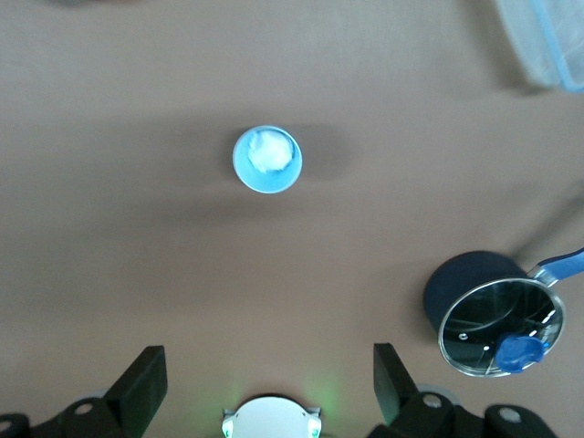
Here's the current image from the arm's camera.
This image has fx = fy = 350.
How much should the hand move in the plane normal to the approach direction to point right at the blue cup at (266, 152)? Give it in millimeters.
23 millimeters left; 113 millimeters up

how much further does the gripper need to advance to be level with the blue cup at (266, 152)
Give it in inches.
12.7 inches

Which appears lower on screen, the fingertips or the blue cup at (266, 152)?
the fingertips

